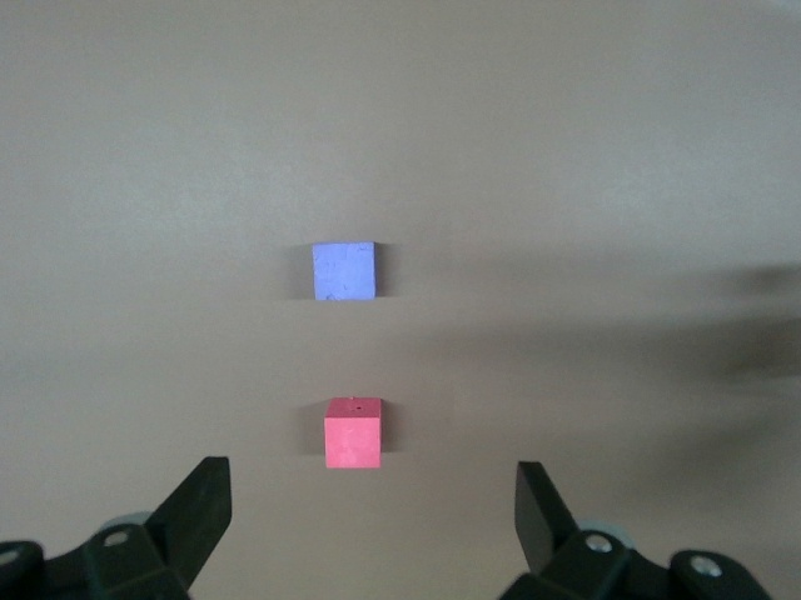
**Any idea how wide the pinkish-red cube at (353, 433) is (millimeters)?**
~61 millimeters

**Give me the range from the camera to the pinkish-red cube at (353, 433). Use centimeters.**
~52.6 centimeters

